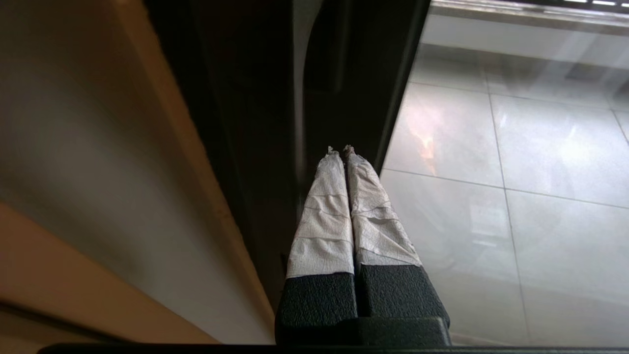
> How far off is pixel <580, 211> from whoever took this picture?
About 125.6 cm.
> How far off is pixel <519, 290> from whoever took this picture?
About 109.7 cm.
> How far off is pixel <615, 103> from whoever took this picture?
About 155.1 cm.
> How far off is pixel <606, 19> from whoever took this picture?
About 154.7 cm.
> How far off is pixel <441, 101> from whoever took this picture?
About 158.1 cm.
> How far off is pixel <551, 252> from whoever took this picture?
About 116.6 cm.
